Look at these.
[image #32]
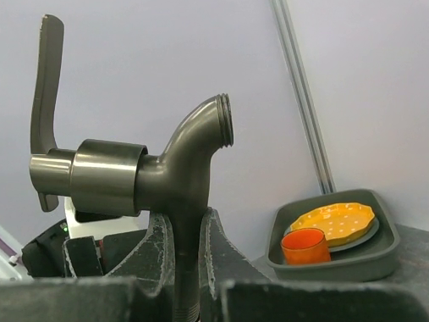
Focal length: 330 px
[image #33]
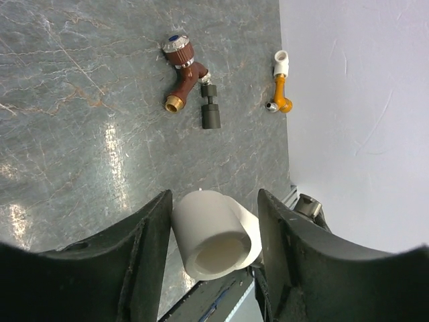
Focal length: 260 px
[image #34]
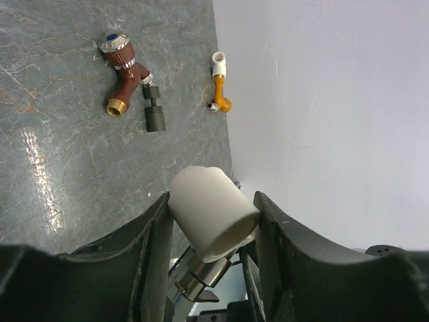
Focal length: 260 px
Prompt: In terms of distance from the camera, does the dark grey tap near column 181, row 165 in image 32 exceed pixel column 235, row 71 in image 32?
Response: No.

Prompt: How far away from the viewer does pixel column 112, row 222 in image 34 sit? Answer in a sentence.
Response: Measured from the camera, pixel column 112, row 222 in image 34 is 34.1 cm away.

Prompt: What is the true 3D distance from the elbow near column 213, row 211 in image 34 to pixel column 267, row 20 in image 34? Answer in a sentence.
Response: The segment joining the elbow near column 213, row 211 in image 34 and pixel column 267, row 20 in image 34 has a length of 79.1 cm.

